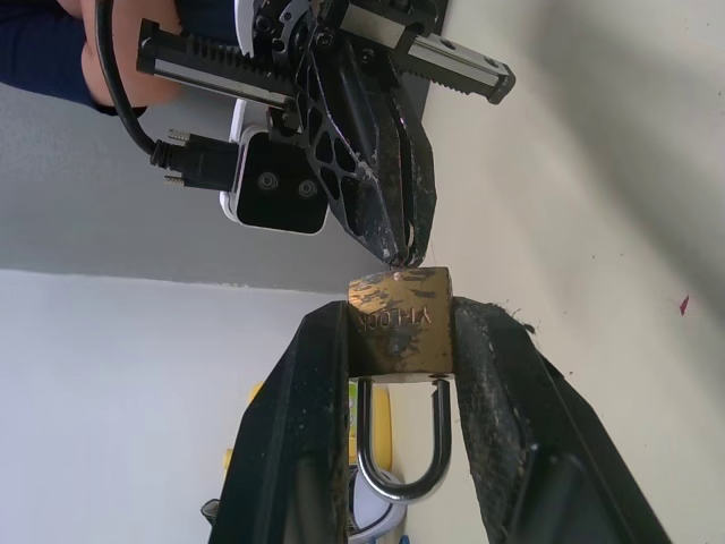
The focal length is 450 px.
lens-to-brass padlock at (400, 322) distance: 97 mm
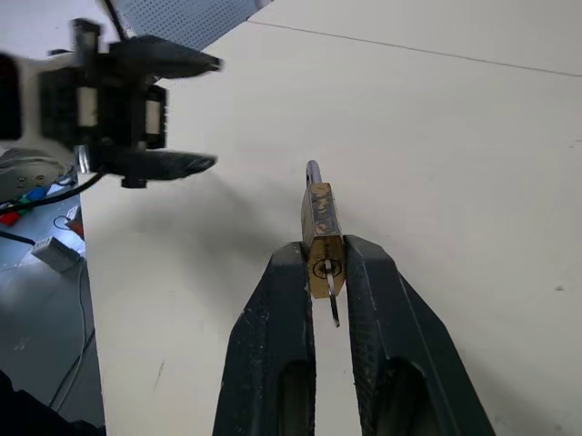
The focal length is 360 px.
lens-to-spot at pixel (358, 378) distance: 72 mm
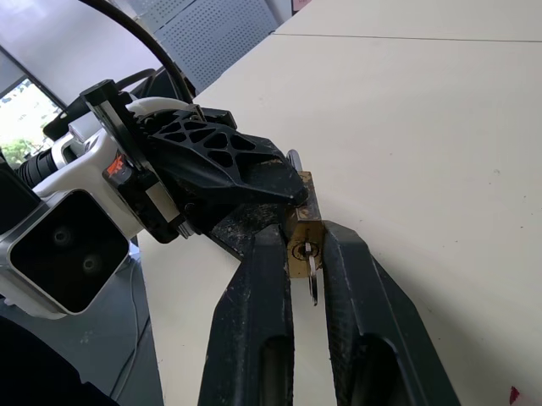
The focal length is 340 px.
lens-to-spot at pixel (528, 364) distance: 132 mm
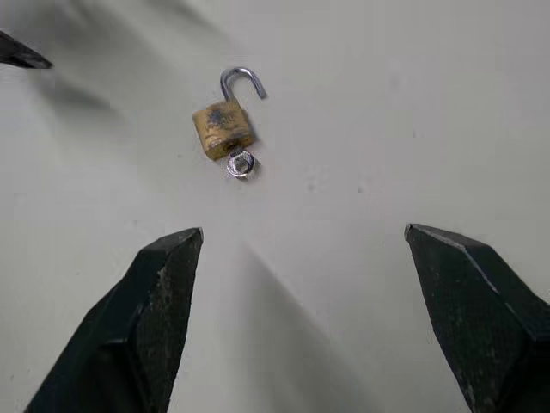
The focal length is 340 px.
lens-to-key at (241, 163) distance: 160 mm
